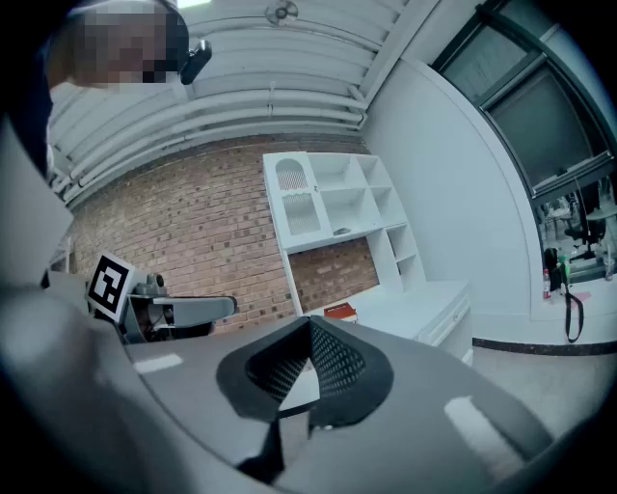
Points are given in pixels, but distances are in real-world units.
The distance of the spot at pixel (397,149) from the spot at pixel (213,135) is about 182 cm.
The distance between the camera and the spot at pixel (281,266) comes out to 103 cm.
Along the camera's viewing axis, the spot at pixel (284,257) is 76 cm out.
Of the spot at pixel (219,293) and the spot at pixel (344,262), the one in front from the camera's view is the spot at pixel (219,293).
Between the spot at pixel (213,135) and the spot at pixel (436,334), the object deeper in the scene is the spot at pixel (213,135).
